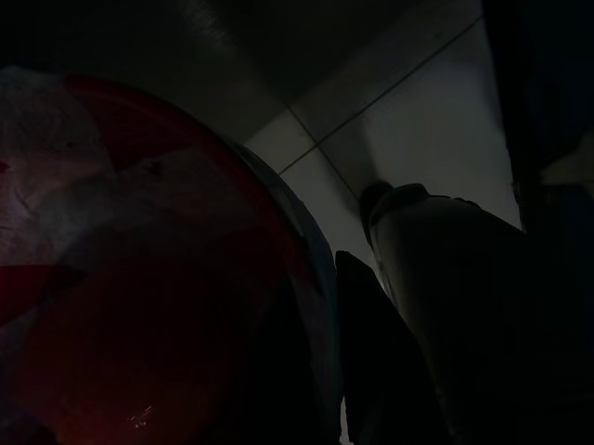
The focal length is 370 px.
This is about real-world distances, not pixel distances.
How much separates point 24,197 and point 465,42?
63.0 cm

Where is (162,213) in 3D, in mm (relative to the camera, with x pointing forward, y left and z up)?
(152, 55, 4)

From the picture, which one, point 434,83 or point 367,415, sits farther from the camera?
point 434,83

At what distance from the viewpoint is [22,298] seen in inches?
6.57

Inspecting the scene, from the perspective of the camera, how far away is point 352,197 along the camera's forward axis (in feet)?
2.15

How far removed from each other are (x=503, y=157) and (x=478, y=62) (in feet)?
0.52

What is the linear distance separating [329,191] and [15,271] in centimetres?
52.9

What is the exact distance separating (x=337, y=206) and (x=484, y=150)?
0.26 m

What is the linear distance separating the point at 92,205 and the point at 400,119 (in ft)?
1.80

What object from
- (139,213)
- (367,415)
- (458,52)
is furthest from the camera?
(458,52)

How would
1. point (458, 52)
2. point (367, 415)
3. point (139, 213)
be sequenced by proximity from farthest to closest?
point (458, 52), point (139, 213), point (367, 415)

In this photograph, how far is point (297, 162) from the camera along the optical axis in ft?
2.13

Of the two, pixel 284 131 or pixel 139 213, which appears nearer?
pixel 139 213

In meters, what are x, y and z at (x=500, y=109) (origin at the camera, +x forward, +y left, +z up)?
(0.591, -0.326, 0.182)

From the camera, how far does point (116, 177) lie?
143 millimetres

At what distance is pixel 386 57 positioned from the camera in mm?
594

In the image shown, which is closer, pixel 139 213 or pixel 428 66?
pixel 139 213

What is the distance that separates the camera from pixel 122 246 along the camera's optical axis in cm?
16.3

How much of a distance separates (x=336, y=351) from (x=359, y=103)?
591 millimetres

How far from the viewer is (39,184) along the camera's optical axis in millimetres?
149

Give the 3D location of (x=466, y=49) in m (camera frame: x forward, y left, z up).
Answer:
(0.580, -0.266, 0.274)

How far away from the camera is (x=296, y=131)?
2.077 ft

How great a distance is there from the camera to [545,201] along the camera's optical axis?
1.999 ft
